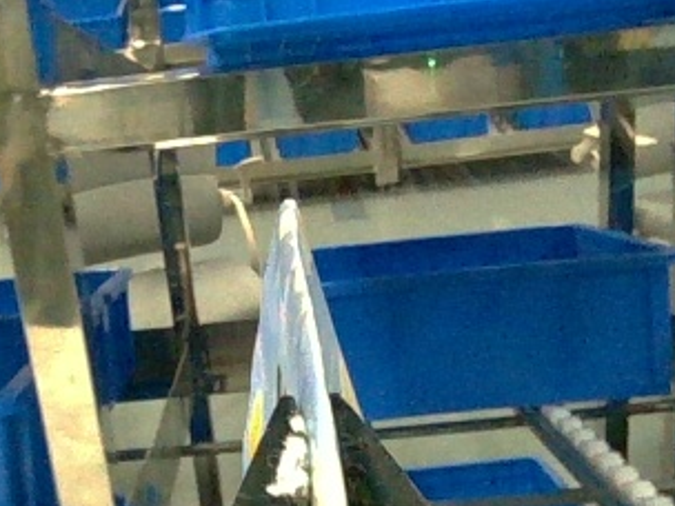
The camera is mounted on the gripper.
(1) Could you estimate how far the spot at pixel [491, 407] is from the camera (centimetres)?
Solution: 106.7
(2) Which is the more distant of the spot at pixel [116, 132] and the spot at pixel [662, 316]?
Solution: spot at pixel [662, 316]
(3) What depth would a depth sensor at the camera report for the spot at pixel [558, 413] (centimetres)?
Solution: 105.4
(4) From this vantage point, how far off is the spot at pixel [534, 34] (centimetres)?
Solution: 56.5
(5) How far is the spot at pixel [83, 449] to the spot at pixel [534, 34] (centimetres)?
Solution: 39.4
